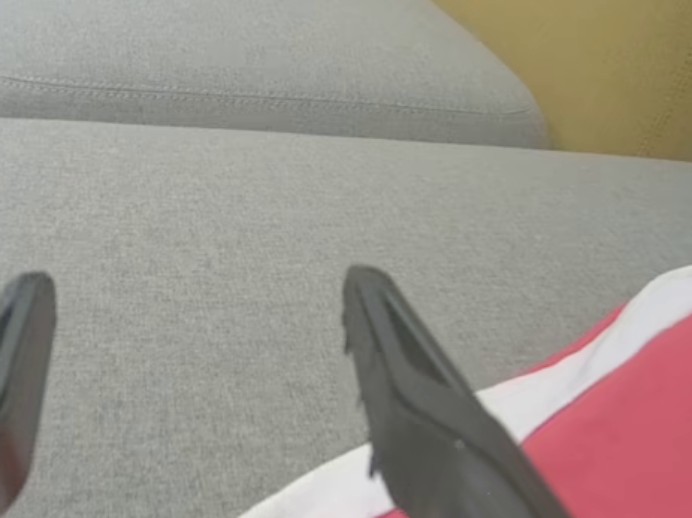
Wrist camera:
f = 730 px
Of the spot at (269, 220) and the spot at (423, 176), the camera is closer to the spot at (269, 220).
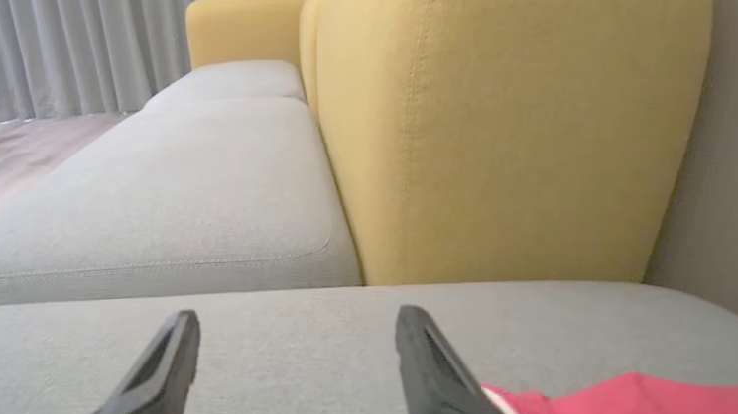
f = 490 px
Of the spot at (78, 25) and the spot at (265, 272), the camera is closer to the spot at (265, 272).
